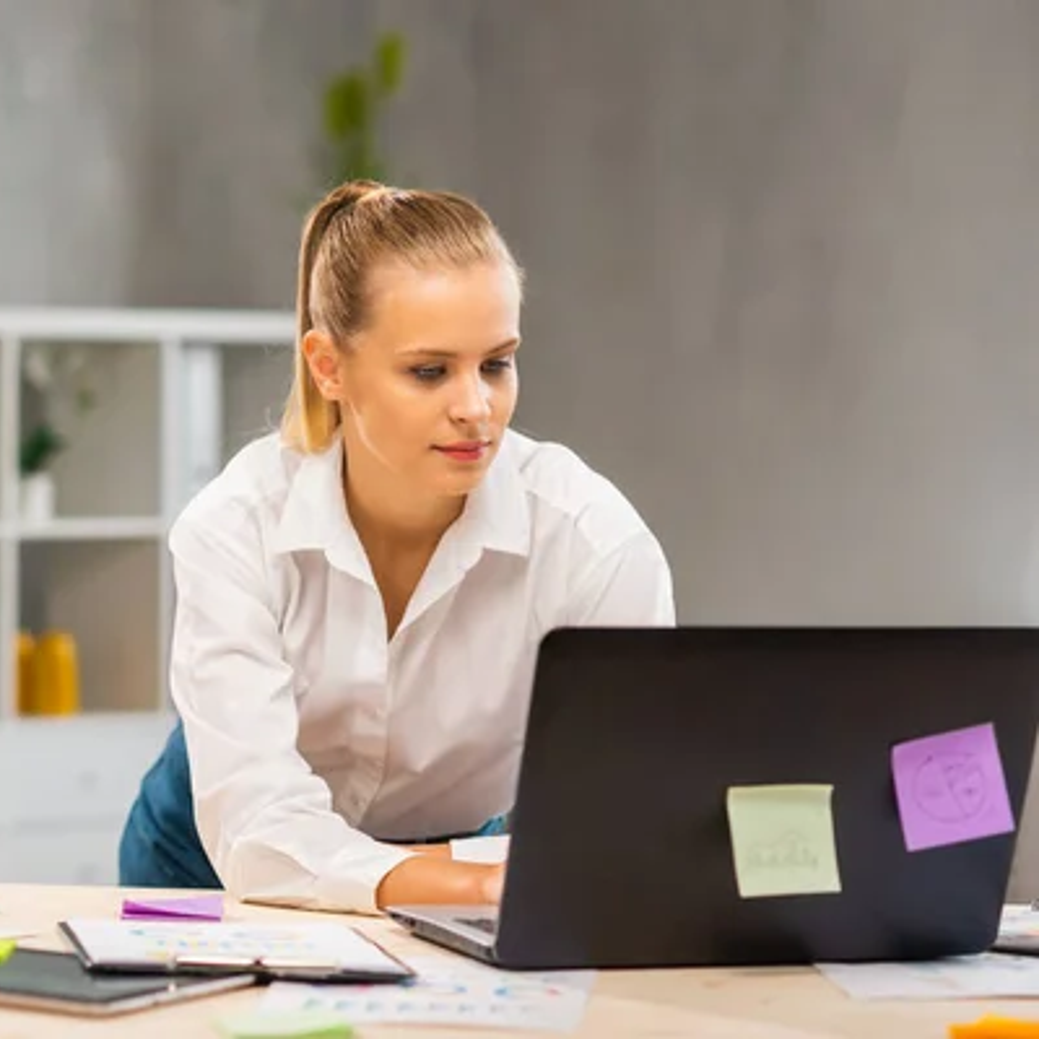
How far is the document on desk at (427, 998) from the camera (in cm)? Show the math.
Edge pixels: (271, 985), (588, 998)
Actual size ≈ 25.6 cm
Size in the image = √((588 − 271)² + (998 − 985)²) = 317 px
Focal length ≈ 3820 px
Distance = focal length × actual size / size in the image = 3820 × 25.6 / 317 = 308.5 cm
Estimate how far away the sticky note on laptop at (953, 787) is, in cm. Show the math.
Edge pixels: (895, 798), (1004, 775)
Actual size ≈ 9.8 cm
Size in the image = √((1004 − 895)² + (798 − 775)²) = 111 px
Distance = focal length × actual size / size in the image = 3820 × 9.8 / 111 = 337.3 cm
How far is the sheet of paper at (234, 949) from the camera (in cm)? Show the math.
Edge pixels: (69, 942), (389, 953)
Actual size ≈ 28.6 cm
Size in the image = √((389 − 69)² + (953 − 942)²) = 320 px
Distance = focal length × actual size / size in the image = 3820 × 28.6 / 320 = 341.4 cm
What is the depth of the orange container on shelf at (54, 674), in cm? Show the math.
Edge pixels: (55, 630), (57, 716)
Actual size ≈ 14.4 cm
Size in the image = √((57 − 55)² + (716 − 630)²) = 86 px
Distance = focal length × actual size / size in the image = 3820 × 14.4 / 86 = 639.6 cm
